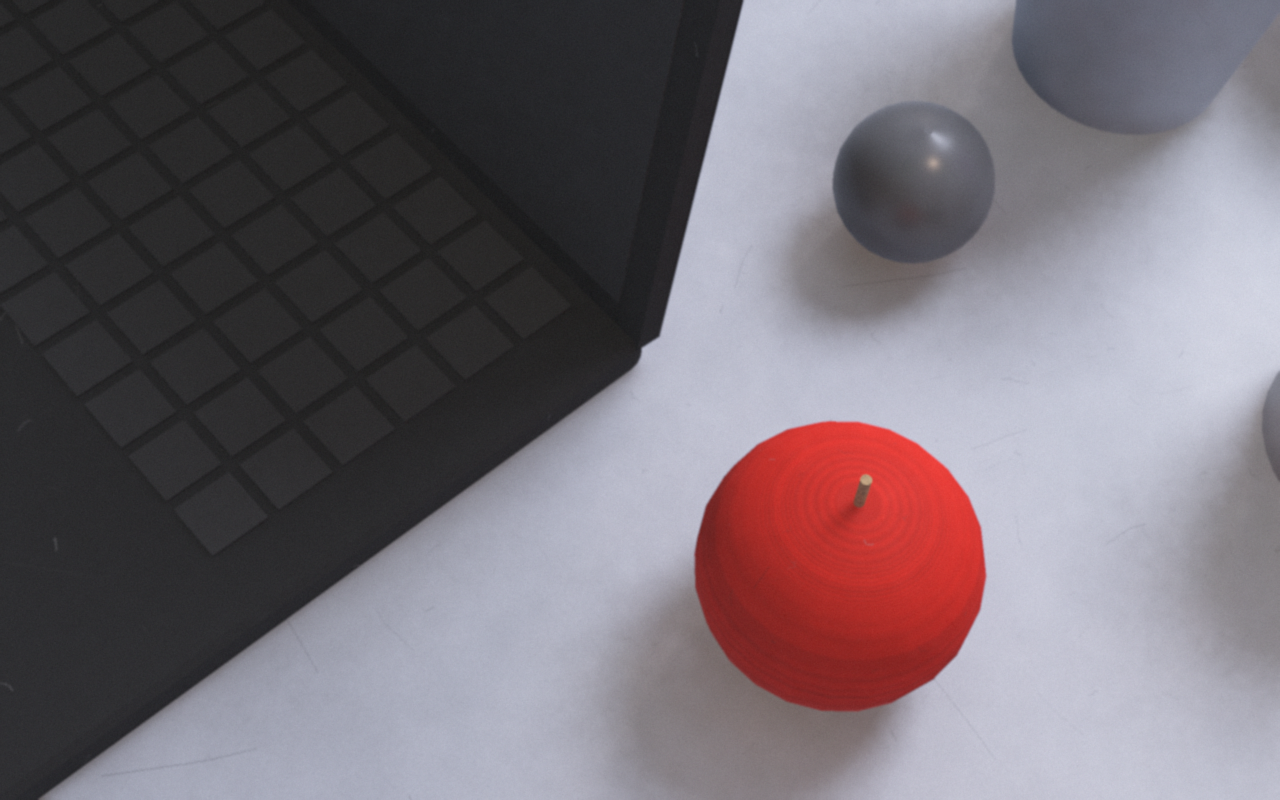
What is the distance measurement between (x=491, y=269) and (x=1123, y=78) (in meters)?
0.18

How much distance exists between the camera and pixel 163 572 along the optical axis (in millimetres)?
448

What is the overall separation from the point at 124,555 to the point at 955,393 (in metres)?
0.21

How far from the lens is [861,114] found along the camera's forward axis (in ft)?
1.79

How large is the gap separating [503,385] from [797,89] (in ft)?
0.45

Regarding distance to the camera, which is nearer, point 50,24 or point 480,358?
point 480,358

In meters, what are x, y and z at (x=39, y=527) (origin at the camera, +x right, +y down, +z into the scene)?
(-0.142, 0.030, 0.452)

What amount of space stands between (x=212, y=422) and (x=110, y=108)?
105mm

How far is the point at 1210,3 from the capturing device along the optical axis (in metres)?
0.49

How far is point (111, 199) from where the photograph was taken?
0.50 meters

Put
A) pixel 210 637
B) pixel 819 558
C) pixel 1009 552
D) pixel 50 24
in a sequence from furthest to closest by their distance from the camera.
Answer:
pixel 50 24 > pixel 1009 552 > pixel 210 637 > pixel 819 558

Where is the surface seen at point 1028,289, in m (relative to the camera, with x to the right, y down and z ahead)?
(0.105, -0.030, 0.517)

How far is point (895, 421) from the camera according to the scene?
49.3 centimetres

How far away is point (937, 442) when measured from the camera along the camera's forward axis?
0.49m

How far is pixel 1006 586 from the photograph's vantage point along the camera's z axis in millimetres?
471

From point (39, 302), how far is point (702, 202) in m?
0.18

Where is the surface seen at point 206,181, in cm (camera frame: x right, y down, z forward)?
(-11.5, -5.8, 50.5)

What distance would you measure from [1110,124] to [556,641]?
0.731 ft

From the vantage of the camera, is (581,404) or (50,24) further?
(50,24)

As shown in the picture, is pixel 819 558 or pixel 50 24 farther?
pixel 50 24

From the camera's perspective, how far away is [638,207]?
1.488ft

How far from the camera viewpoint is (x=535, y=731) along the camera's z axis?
44.5cm

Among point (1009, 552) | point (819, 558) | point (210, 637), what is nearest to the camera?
point (819, 558)
